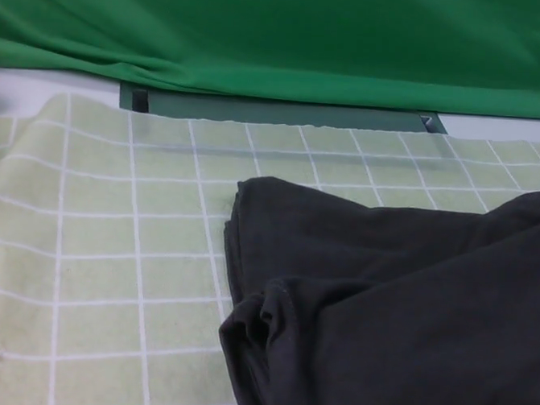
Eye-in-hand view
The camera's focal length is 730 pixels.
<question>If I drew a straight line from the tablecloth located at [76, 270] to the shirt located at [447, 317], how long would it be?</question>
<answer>22.9 centimeters</answer>
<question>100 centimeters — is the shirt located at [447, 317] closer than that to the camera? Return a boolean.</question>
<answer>true</answer>
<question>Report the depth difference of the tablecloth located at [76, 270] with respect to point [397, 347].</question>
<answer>6.8 centimeters</answer>
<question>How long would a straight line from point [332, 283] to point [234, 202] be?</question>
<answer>13.2 centimeters</answer>
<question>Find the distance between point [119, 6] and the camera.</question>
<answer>61.2 centimeters</answer>
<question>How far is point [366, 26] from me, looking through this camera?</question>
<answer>65.4 centimeters</answer>
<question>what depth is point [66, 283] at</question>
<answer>45.9 centimeters</answer>
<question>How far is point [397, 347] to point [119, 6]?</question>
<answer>37.6 centimeters</answer>
